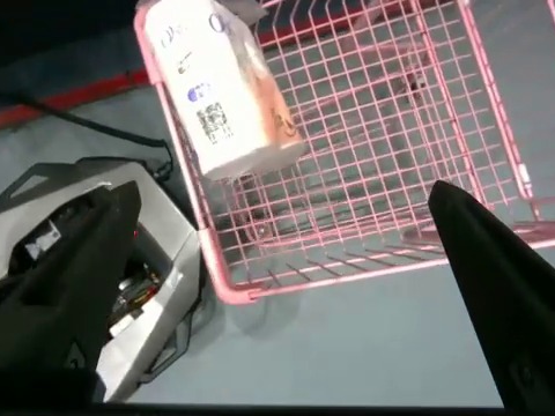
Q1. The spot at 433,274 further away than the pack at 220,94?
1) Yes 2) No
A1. 1

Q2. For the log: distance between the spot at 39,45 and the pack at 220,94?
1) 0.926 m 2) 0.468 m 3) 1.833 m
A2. 1

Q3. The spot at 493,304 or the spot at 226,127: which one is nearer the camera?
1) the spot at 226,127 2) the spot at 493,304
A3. 2

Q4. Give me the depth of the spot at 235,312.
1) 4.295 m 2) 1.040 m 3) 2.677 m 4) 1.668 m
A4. 2

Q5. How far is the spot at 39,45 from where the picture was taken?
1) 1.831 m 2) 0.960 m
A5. 2

